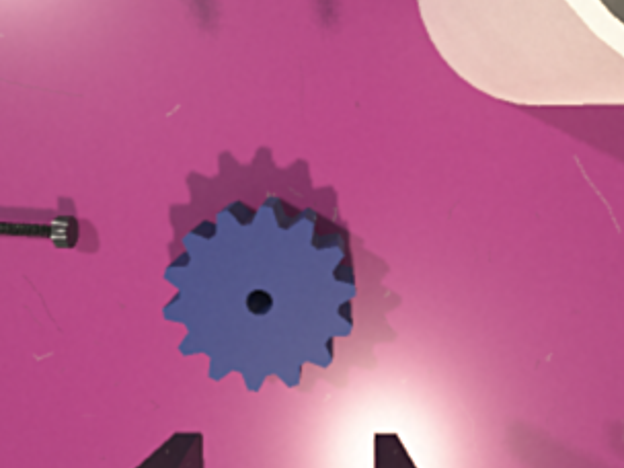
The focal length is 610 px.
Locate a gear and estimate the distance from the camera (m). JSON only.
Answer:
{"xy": [251, 319], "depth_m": 0.171}

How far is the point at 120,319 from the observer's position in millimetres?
193

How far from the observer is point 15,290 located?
19.3 centimetres

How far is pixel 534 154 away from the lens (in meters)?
0.177

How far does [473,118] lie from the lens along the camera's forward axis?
0.176 m

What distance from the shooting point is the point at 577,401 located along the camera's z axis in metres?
0.191

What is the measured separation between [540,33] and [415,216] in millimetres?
91

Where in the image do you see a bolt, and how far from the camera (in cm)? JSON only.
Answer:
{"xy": [42, 230], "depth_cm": 18.2}

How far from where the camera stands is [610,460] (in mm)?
195

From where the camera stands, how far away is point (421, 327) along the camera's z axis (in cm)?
18.9

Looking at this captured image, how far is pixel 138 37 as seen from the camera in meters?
0.177

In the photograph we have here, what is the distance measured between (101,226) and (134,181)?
0.017m

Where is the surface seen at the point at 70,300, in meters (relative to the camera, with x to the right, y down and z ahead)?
(-0.073, 0.021, 0.193)

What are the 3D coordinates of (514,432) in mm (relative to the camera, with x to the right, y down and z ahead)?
(66, 65, 195)
